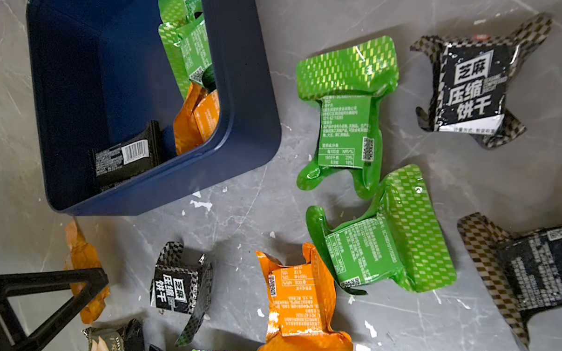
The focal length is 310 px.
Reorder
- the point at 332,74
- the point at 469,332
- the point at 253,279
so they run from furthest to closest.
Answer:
1. the point at 253,279
2. the point at 332,74
3. the point at 469,332

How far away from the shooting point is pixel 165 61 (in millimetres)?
307

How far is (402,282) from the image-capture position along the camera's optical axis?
0.174 meters

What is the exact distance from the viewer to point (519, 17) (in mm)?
167

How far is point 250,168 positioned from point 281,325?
10.8 centimetres

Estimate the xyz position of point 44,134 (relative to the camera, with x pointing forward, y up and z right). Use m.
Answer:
(0.289, 0.029, -0.190)

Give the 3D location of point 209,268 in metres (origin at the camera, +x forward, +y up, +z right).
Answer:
(0.255, -0.070, -0.055)

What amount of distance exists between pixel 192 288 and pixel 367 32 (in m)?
0.213

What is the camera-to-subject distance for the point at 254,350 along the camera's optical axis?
9.08 inches

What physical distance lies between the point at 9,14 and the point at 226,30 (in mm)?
407

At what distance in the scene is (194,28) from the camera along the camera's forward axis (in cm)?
26.6

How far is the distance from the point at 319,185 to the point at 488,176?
0.345 feet

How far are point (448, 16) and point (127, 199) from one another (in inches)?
9.89

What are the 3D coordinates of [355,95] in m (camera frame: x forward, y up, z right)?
(0.198, 0.046, 0.048)

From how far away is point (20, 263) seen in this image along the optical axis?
40.6cm

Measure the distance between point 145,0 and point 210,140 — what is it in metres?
0.207

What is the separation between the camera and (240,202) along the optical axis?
9.90 inches

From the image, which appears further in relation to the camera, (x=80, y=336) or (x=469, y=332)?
(x=80, y=336)

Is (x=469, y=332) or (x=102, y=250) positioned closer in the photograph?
(x=469, y=332)

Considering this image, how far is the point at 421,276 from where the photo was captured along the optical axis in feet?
0.565

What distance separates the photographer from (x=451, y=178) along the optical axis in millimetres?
176

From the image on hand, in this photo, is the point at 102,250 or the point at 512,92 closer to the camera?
the point at 512,92

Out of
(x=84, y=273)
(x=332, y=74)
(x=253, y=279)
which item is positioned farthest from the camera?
(x=84, y=273)
